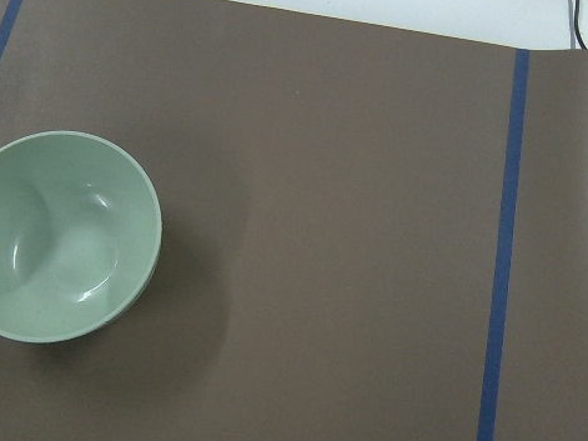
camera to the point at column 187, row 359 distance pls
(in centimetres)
37.7 centimetres
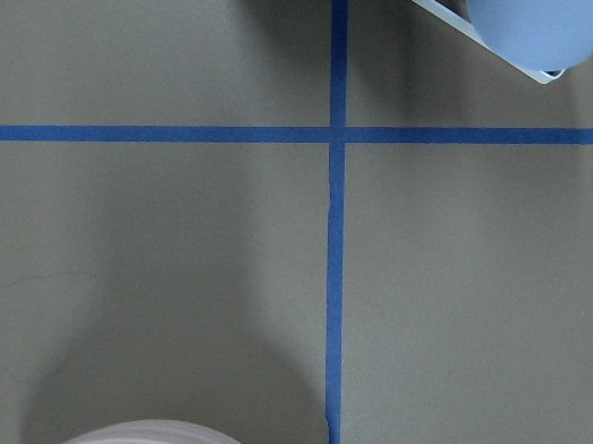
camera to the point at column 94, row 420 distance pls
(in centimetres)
34.8 centimetres
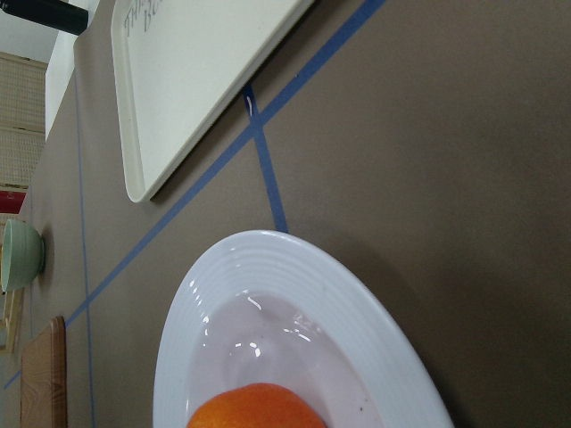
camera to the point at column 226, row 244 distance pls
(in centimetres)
22.0 centimetres
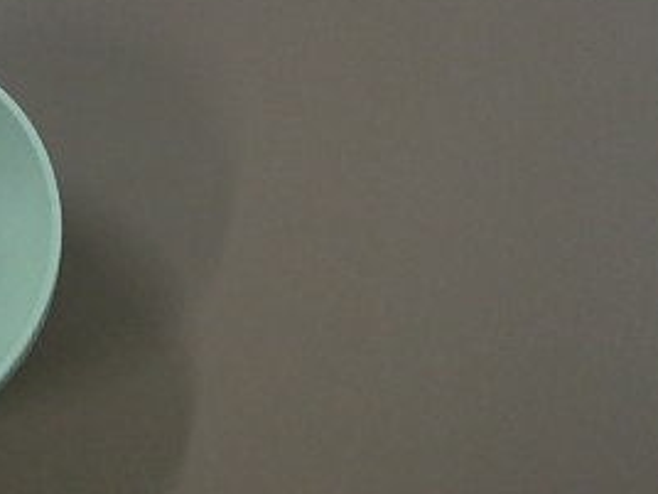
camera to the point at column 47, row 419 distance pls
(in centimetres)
37.4 centimetres
